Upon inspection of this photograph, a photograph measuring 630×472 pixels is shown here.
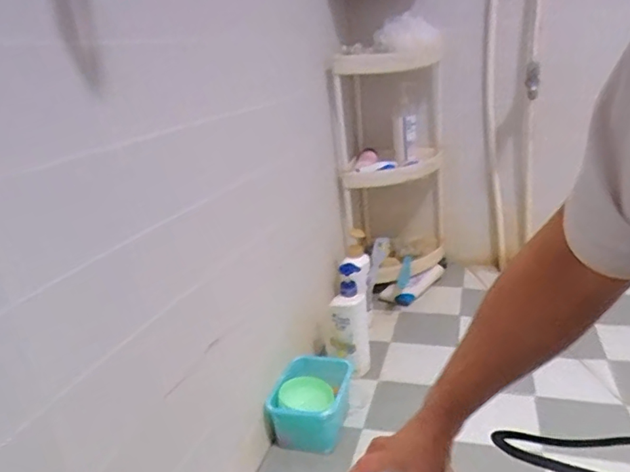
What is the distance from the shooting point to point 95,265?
49.3 centimetres

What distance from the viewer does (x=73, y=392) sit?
1.556 feet

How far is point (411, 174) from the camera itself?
1.383 metres

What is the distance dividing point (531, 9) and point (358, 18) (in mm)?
434

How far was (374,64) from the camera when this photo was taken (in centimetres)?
125.2

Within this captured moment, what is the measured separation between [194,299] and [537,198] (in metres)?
1.121

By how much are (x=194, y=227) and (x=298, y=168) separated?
1.383 feet

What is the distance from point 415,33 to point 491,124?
33.9 cm

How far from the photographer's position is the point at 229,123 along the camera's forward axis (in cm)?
74.6

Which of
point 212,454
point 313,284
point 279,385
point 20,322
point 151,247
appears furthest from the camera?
point 313,284

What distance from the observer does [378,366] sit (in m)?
1.147

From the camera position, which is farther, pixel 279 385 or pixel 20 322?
pixel 279 385

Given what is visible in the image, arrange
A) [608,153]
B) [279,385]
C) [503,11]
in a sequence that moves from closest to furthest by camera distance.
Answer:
[608,153], [279,385], [503,11]

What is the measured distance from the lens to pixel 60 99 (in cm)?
51.2

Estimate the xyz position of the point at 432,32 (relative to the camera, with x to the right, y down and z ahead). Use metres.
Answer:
(0.304, -0.529, 1.320)

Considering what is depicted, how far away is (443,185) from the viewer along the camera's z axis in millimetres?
1465

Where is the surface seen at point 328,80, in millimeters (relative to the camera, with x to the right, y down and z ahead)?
(32, -376, 1227)

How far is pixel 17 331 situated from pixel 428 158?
1.169m

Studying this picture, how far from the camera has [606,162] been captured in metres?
0.349

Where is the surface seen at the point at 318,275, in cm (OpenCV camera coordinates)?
(0.8, 9.1, 119.0)

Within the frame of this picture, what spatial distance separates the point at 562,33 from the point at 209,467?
125.2 cm

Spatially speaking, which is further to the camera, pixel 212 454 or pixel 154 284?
pixel 212 454

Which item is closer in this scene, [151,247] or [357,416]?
[151,247]
